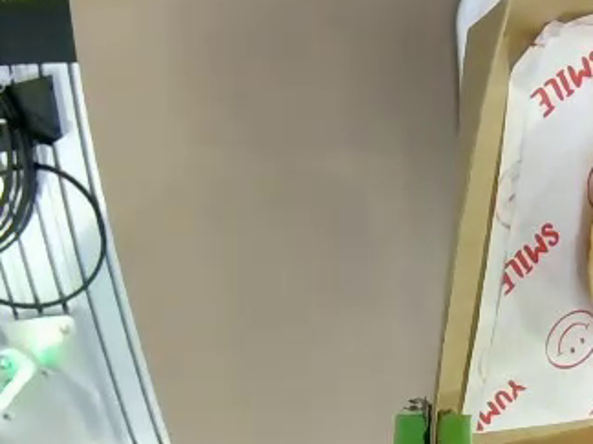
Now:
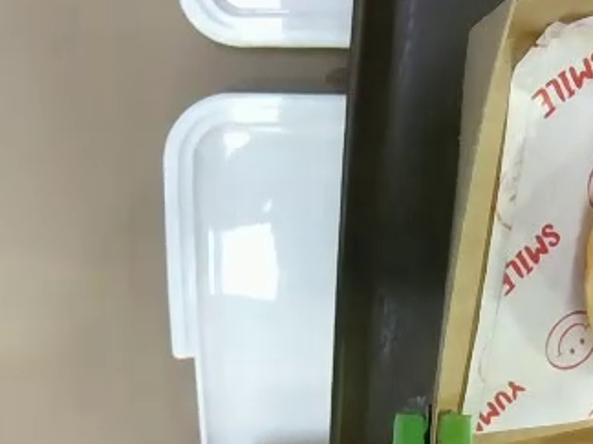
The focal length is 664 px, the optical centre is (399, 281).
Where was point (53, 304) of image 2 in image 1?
[317, 196]
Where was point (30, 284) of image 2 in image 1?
[287, 177]
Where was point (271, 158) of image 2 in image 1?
hidden
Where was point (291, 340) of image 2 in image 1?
hidden
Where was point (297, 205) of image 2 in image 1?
hidden
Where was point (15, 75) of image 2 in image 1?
out of view
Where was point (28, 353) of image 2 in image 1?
[284, 255]
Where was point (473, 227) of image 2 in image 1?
moved
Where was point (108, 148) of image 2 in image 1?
[378, 20]
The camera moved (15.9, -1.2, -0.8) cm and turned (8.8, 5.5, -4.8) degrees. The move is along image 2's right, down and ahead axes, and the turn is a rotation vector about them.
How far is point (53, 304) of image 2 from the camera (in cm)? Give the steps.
In image 1: (317, 196)
Lens distortion: too large to triangulate
Depth ≈ 44.1 cm
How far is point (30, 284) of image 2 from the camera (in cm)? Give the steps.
In image 1: (287, 177)
Lens distortion: too large to triangulate
Depth ≈ 43.4 cm
